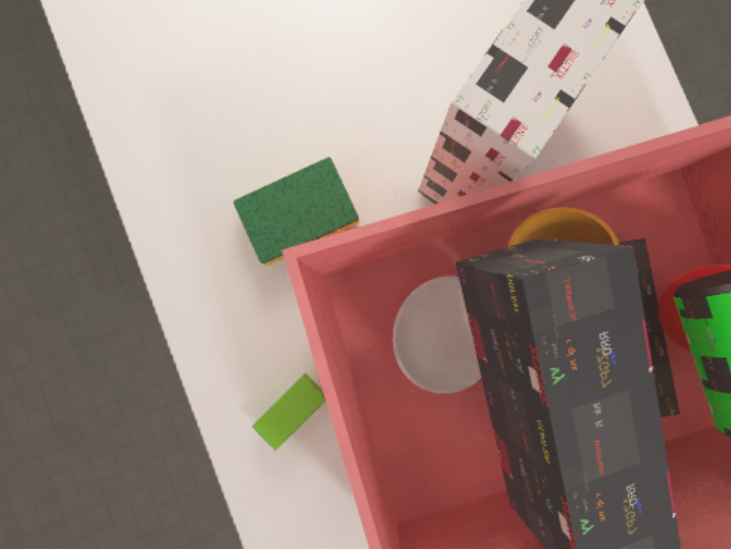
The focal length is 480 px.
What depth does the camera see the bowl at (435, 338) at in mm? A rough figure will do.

431

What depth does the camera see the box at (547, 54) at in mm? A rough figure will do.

266

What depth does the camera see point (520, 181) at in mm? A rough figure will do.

299

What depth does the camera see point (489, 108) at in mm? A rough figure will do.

264

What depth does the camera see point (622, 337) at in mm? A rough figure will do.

238

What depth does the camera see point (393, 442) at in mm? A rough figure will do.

452

